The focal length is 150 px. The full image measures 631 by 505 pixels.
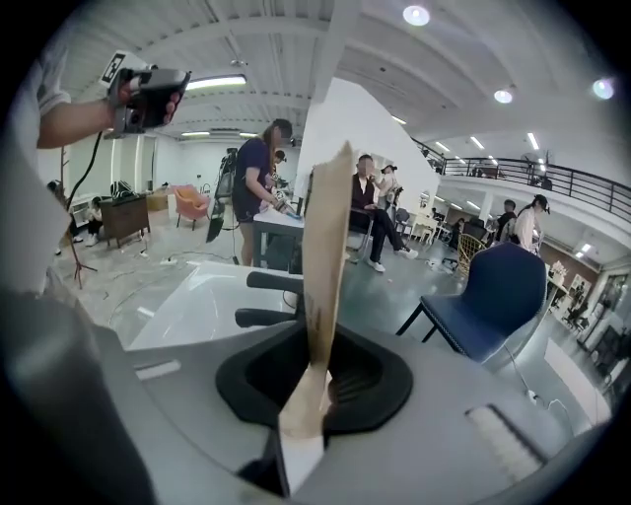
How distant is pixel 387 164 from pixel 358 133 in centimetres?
105.7

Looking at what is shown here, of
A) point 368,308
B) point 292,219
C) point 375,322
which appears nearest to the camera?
point 375,322

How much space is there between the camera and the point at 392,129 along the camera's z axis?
2865 mm

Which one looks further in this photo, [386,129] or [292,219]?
[386,129]

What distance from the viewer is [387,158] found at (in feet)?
10.387

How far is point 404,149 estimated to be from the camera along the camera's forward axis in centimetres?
310.7

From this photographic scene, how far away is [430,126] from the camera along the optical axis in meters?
4.693

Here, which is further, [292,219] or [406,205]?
[406,205]

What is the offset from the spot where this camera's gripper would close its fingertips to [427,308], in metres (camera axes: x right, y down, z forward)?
(0.478, 0.213, 0.429)

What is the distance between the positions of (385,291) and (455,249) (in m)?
2.483

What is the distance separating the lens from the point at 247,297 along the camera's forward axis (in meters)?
0.403

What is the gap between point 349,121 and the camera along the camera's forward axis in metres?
2.668

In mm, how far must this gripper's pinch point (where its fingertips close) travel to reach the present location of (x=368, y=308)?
1185

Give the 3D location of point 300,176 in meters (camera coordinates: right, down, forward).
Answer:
(-0.356, -1.325, 2.585)

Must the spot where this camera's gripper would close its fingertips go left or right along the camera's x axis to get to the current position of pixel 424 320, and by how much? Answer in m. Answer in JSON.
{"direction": "right", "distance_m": 0.898}

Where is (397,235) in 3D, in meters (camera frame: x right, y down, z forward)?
(0.845, -0.130, 1.485)

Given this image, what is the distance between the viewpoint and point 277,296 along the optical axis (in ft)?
1.369

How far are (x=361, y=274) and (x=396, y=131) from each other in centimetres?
374.6

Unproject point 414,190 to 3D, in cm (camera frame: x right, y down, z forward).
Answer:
(271.2, -160.9, 365.0)

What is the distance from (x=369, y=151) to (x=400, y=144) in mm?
968

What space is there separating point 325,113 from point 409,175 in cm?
266.3

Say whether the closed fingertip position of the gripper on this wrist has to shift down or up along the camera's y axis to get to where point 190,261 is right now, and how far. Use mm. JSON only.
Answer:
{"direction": "down", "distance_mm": 140}

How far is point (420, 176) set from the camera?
348.3 cm

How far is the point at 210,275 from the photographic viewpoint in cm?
41.6

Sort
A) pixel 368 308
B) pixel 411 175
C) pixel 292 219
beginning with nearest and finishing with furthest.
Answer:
pixel 368 308 < pixel 292 219 < pixel 411 175

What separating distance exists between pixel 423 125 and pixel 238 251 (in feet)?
28.914

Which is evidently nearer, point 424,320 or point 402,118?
point 424,320
